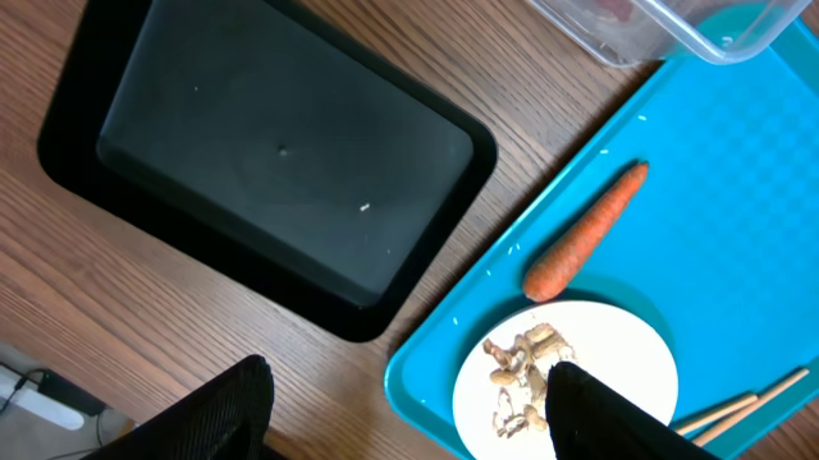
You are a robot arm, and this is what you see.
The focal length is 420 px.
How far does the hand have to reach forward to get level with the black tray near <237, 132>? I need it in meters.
About 0.238 m along the axis.
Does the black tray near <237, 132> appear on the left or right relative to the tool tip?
Left!
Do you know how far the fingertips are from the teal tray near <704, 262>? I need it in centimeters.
It measures 33.6 cm.
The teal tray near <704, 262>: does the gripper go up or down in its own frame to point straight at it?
It's down.
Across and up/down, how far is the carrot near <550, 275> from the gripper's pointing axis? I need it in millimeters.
Move the gripper 105 mm right and 94 mm down.
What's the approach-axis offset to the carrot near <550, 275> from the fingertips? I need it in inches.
7.6 in along the approach axis.
